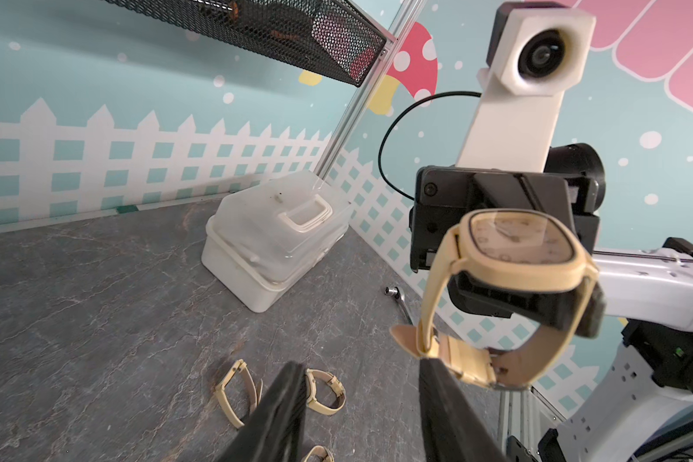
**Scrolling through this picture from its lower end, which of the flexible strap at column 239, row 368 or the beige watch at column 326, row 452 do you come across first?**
The beige watch.

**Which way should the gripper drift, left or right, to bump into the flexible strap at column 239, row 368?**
Left.

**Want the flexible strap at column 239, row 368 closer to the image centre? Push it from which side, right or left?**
Left.

